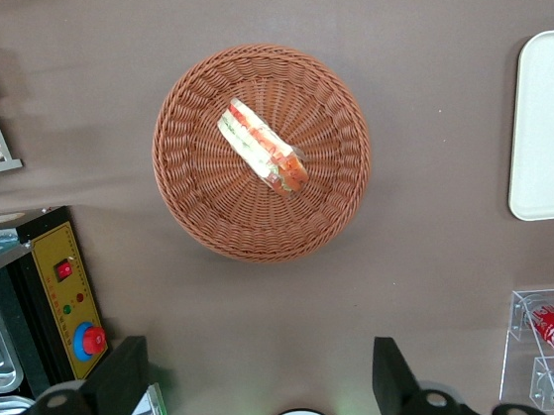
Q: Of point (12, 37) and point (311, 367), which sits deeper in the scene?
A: point (311, 367)
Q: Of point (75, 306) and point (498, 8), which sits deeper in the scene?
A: point (75, 306)
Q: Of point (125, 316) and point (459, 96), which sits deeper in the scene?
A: point (125, 316)
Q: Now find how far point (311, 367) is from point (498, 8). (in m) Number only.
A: 0.615
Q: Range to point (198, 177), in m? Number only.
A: 0.570
